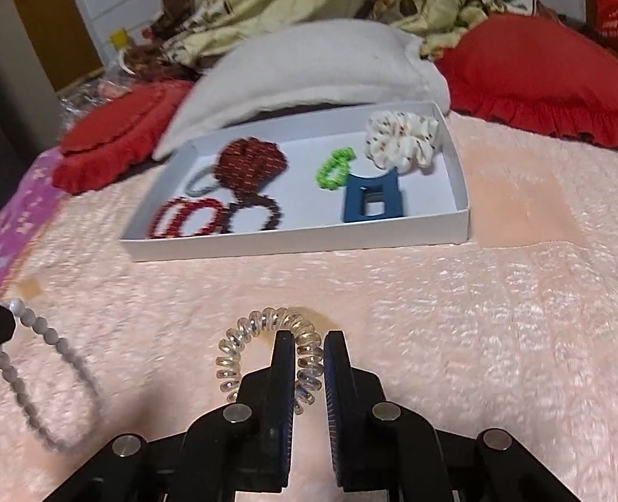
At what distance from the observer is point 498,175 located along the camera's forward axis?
1.029 ft

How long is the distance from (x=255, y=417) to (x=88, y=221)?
502 millimetres

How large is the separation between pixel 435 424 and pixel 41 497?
30.6 cm

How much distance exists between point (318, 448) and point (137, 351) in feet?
0.574

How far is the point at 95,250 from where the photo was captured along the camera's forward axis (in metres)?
0.399

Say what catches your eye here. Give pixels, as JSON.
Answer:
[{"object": "clear coil hair tie", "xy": [266, 350]}]

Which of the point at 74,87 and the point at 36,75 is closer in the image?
the point at 74,87

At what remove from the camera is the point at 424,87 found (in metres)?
0.387

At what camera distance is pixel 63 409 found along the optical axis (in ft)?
0.782

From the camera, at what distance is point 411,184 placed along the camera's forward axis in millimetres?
336

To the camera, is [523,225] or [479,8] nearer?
[523,225]

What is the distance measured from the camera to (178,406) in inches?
8.95

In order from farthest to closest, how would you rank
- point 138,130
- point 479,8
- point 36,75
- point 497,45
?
point 36,75 > point 479,8 > point 138,130 > point 497,45

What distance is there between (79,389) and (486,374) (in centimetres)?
32.0

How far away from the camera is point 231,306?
283mm

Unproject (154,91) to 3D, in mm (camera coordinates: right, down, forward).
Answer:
(-279, -290, 563)

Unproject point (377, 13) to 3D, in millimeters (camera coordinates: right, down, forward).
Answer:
(183, -626, 785)

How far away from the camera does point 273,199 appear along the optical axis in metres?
0.358
